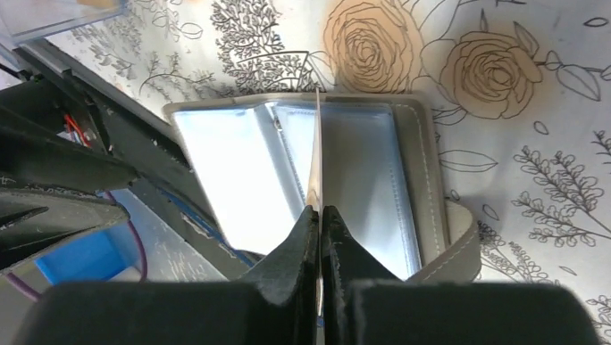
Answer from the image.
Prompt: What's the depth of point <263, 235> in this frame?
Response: 22.8 centimetres

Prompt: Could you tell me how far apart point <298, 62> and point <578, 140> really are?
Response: 10.2 centimetres

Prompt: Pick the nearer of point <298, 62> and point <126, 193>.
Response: Point <298, 62>

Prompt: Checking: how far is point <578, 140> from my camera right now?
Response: 9.9 centimetres

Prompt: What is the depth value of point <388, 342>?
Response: 3.0 centimetres

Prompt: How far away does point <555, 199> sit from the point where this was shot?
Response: 11.1 centimetres

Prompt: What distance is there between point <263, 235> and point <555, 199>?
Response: 15.6 centimetres

